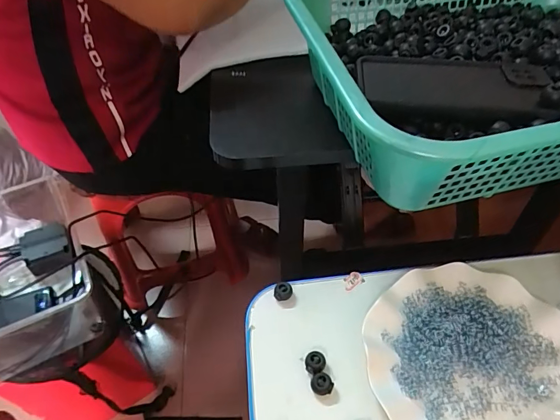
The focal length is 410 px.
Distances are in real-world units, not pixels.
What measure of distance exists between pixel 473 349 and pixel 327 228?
2.937ft

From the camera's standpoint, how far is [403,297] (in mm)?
386

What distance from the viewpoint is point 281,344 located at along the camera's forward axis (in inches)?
14.88

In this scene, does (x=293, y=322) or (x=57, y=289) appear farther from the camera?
(x=57, y=289)

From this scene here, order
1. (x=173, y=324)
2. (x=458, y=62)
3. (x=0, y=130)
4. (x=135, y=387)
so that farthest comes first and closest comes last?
(x=0, y=130)
(x=173, y=324)
(x=135, y=387)
(x=458, y=62)

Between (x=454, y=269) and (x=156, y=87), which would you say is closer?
(x=454, y=269)

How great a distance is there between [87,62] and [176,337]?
2.455 feet

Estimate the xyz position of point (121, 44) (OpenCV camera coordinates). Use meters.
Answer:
(-0.247, -0.260, 0.656)

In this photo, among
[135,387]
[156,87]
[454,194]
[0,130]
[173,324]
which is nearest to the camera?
[454,194]

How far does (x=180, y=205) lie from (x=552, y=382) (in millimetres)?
982

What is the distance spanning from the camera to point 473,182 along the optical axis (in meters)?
0.319

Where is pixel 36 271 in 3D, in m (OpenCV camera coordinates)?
(-0.446, 0.112, 0.776)

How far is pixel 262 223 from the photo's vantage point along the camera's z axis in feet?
4.361

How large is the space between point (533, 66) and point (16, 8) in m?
0.605

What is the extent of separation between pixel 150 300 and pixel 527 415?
1.005 m

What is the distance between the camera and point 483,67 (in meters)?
0.361

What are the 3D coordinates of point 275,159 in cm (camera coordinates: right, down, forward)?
(-0.4, -4.8, 39.9)

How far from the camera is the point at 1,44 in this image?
1.921 feet

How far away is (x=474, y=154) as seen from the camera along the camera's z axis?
249mm

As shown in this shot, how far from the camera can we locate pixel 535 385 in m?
0.338

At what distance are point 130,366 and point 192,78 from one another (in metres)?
0.710

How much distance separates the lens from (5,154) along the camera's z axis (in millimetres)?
1314

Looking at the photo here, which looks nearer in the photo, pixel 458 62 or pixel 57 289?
pixel 458 62
